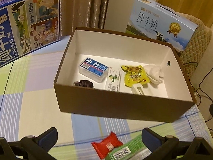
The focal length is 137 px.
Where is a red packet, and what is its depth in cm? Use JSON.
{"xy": [107, 144], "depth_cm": 30.2}
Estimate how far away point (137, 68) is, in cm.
46.3
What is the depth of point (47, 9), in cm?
37.3
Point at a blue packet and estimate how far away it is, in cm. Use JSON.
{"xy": [94, 69], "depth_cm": 40.7}
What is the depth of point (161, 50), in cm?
43.9
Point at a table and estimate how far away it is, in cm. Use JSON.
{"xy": [11, 93], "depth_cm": 35.7}
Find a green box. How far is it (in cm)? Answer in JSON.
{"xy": [125, 152], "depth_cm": 26.2}
